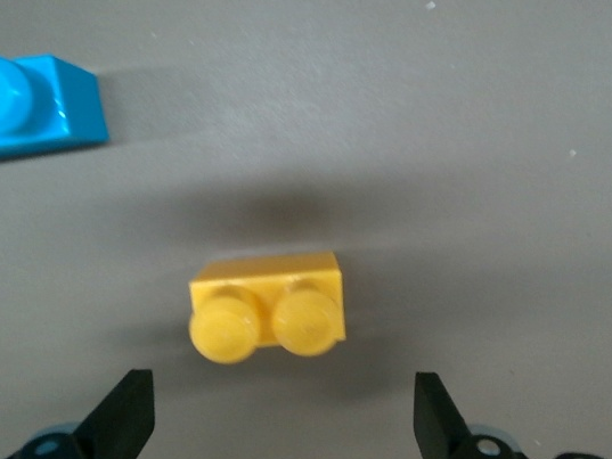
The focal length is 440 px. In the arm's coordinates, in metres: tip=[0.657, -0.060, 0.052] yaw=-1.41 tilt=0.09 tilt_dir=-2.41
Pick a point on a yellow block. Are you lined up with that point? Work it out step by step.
Yellow block: at (260, 301)
Going straight down, the gripper lands at: (287, 319)
Error right in the image ≈ -0.010 m
Error up in the image ≈ 0.023 m
Image right, in the arm's axes = (cos(yaw), sin(yaw)) = (cos(-1.41), sin(-1.41)) = (0.160, -0.987)
Image up, in the arm's axes = (-sin(yaw), cos(yaw)) = (0.987, 0.160)
Move = error right × image right + error up × image up = -0.010 × (0.160, -0.987) + 0.023 × (0.987, 0.160) = (0.021, 0.014) m
Target = tip + move = (0.657, -0.060) + (0.021, 0.014) = (0.678, -0.046) m
Length of the move = √(0.021² + 0.014²) = 0.025 m
Lined up (within 0.02 m)? 0.025 ≥ 0.02, so no
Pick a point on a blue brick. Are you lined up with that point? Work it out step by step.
Blue brick: at (22, 106)
Going straight down, the gripper lands at: (287, 319)
Error right in the image ≈ -0.089 m
Error up in the image ≈ 0.102 m
Image right, in the arm's axes = (cos(yaw), sin(yaw)) = (cos(-1.41), sin(-1.41)) = (0.160, -0.987)
Image up, in the arm's axes = (-sin(yaw), cos(yaw)) = (0.987, 0.160)
Move = error right × image right + error up × image up = -0.089 × (0.160, -0.987) + 0.102 × (0.987, 0.160) = (0.086, 0.104) m
Target = tip + move = (0.657, -0.060) + (0.086, 0.104) = (0.743, 0.044) m
Length of the move = √(0.086² + 0.104²) = 0.135 m
Lined up (within 0.02 m)? 0.135 ≥ 0.02, so no
